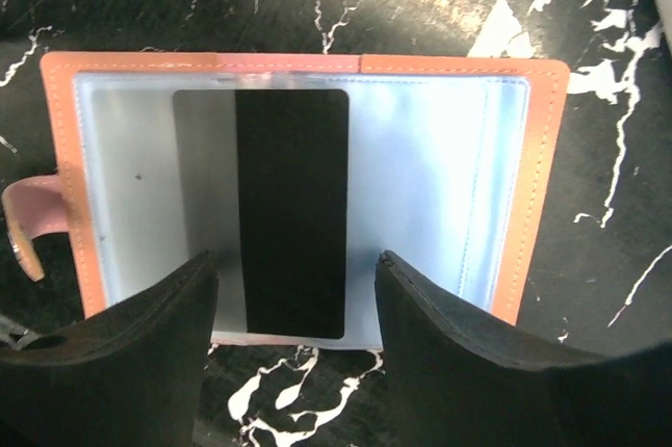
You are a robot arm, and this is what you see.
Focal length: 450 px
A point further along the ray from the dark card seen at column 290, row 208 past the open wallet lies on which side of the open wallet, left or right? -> Right
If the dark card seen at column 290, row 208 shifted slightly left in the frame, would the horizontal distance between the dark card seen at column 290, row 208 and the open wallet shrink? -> No
